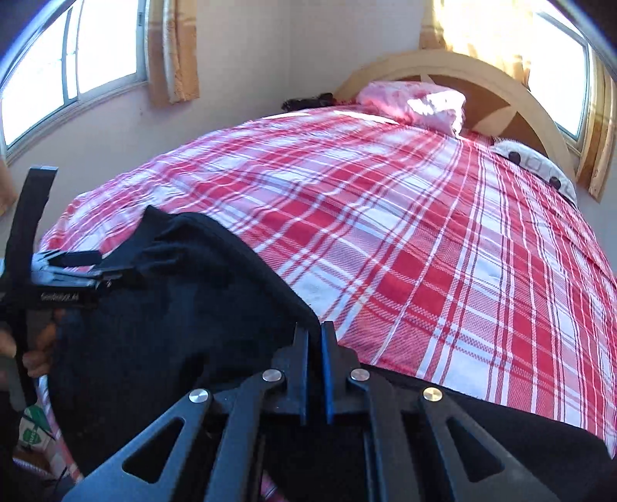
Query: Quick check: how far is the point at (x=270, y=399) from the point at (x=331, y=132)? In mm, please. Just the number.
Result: 739
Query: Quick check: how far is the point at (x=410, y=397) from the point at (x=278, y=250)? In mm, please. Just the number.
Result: 217
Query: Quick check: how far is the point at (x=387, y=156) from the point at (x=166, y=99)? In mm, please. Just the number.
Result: 1247
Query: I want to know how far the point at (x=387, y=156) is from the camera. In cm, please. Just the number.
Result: 49.5
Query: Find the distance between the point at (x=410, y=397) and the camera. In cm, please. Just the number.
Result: 6.4
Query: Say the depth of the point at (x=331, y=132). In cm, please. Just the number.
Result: 64.6
